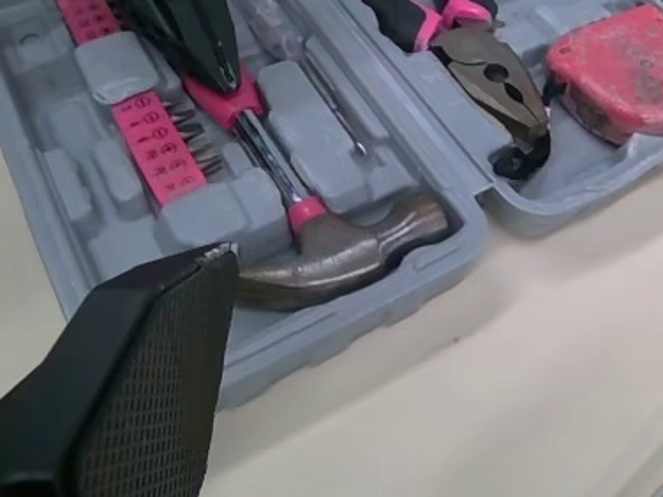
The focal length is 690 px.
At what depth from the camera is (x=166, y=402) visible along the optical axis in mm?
78

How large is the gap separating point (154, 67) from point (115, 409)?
20.5cm

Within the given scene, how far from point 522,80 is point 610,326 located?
0.096 m

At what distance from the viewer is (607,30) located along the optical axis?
0.254 meters

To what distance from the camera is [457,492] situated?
18.4 cm

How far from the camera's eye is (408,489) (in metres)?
0.185

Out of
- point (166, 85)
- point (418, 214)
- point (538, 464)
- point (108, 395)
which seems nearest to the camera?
point (108, 395)

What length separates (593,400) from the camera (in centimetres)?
19.5

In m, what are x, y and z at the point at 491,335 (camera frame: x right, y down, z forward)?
(0.048, 0.026, 0.206)

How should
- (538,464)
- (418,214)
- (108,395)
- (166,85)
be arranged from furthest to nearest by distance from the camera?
(166,85)
(418,214)
(538,464)
(108,395)

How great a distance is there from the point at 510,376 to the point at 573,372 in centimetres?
1.9

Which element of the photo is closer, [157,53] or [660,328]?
[660,328]

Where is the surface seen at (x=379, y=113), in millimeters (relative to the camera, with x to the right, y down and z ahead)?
(17, -47, 239)

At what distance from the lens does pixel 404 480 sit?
186 mm

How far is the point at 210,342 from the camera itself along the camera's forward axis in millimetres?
94

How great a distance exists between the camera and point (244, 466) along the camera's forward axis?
190 millimetres

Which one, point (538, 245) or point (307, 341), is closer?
point (307, 341)

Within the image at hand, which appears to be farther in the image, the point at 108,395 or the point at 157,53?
the point at 157,53

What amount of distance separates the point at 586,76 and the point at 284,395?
0.153 m

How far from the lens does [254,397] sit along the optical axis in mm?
200

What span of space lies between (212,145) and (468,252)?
9.5 centimetres

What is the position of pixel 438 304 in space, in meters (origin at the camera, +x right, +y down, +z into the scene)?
(0.034, 0.017, 0.217)

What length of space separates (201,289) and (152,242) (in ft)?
0.440
